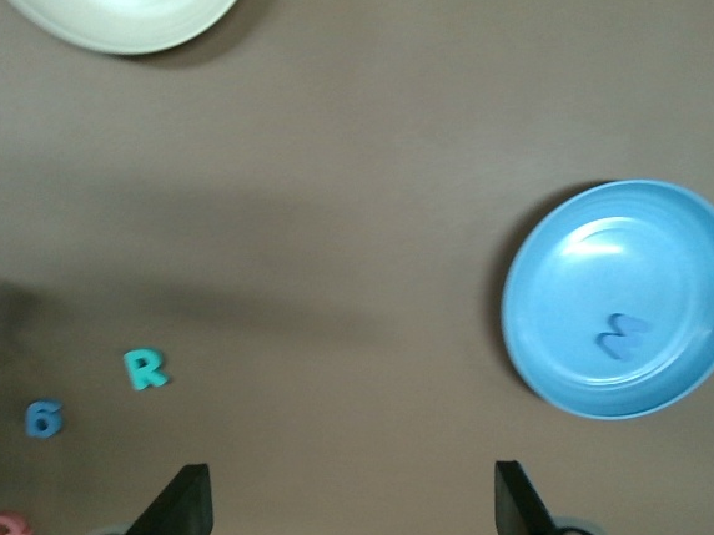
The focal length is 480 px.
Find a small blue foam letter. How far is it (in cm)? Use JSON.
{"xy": [142, 361], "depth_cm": 40.4}
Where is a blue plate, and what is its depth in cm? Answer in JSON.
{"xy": [625, 292], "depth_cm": 40.2}
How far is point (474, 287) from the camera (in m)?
0.40
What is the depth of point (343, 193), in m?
0.38
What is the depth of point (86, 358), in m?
0.40
